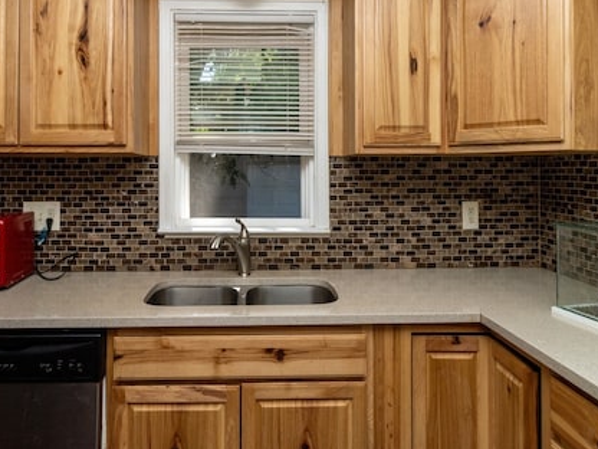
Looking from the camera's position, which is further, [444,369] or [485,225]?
[485,225]

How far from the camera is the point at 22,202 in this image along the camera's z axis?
6.62 ft

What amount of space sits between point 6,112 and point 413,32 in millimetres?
1501

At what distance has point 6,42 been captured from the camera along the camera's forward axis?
5.45 ft

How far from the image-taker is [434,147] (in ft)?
6.14

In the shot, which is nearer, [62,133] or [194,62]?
[62,133]

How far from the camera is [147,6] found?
77.7 inches

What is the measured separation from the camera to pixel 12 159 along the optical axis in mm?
1989

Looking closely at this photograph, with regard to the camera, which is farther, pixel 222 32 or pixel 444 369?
pixel 222 32

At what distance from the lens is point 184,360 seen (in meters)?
1.53

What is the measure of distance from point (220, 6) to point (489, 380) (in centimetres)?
172

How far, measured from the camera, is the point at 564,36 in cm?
156

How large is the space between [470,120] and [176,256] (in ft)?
4.19

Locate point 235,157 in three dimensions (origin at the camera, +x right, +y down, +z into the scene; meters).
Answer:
(-0.29, -0.30, 2.20)

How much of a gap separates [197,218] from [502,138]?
125 cm

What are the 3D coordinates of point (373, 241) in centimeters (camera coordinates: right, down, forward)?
(31, 6, 219)

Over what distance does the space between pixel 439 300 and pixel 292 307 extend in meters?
0.49

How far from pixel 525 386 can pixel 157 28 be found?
1836 millimetres

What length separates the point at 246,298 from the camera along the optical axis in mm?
1982

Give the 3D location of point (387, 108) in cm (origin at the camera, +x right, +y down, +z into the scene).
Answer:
(32, -43, 184)

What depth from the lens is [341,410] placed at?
5.24ft
